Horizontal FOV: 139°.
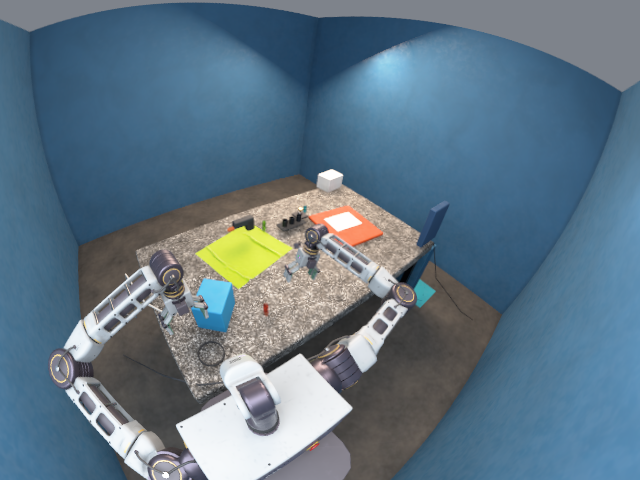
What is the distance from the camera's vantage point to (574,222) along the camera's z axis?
4.636ft

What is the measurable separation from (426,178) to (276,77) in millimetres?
2350

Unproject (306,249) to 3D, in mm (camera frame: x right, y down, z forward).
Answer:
(-53, 37, 1028)

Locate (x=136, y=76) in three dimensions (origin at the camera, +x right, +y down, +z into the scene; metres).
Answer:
(-1.922, -1.713, 1.901)

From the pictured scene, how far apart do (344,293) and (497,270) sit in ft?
6.446

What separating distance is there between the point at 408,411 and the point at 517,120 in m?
2.577

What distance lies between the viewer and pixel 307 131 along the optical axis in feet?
12.664

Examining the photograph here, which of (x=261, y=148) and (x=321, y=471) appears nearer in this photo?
(x=321, y=471)

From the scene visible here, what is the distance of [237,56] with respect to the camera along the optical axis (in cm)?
252.9

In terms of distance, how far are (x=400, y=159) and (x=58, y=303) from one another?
11.994 feet

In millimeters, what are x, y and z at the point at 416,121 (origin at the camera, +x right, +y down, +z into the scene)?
(1038, -1275, 2502)

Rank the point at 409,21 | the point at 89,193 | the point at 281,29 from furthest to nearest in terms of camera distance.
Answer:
the point at 281,29 > the point at 89,193 > the point at 409,21

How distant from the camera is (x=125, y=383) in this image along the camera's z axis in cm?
138.5

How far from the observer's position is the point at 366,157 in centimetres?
320.8

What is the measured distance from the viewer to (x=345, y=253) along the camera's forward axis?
3.102 ft

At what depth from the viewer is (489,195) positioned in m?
2.182

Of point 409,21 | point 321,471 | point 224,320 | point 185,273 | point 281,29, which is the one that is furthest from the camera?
point 281,29

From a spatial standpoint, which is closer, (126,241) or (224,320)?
(224,320)

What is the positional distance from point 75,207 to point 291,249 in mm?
2735

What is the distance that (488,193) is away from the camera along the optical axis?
2184 mm

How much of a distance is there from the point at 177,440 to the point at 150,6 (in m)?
3.780

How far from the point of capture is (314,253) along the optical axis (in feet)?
3.402

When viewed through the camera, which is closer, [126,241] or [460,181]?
[460,181]
